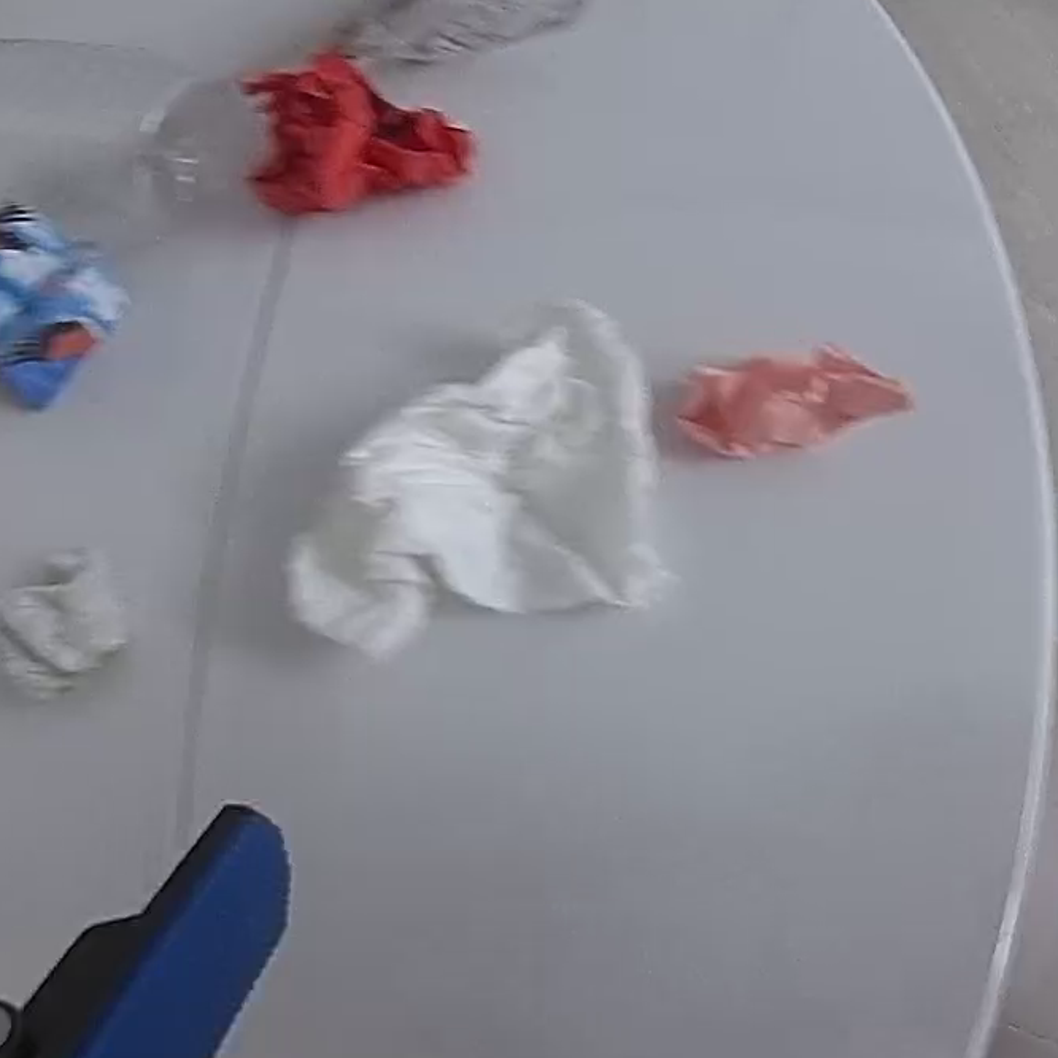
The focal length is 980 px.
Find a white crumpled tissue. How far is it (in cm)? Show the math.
Pixel: (491, 491)
Opposite edges: (312, 513), (655, 446)
Span in pixels = sqrt((655 - 312)^2 + (513 - 446)^2) = 349 px
True span: about 9.1 cm
Depth = focal length * true span / span in pixels = 980 * 9.1 / 349 = 25.6 cm
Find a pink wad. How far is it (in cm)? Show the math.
Pixel: (783, 401)
Opposite edges: (673, 418), (905, 385)
Span in pixels = sqrt((905 - 673)^2 + (418 - 385)^2) = 234 px
True span: about 6.3 cm
Depth = focal length * true span / span in pixels = 980 * 6.3 / 234 = 26.4 cm
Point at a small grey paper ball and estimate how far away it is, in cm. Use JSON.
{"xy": [61, 621], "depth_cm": 22.1}
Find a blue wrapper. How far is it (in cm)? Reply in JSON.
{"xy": [27, 305], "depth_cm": 25.1}
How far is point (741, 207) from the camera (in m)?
0.312
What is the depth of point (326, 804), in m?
0.230
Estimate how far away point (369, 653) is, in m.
0.229
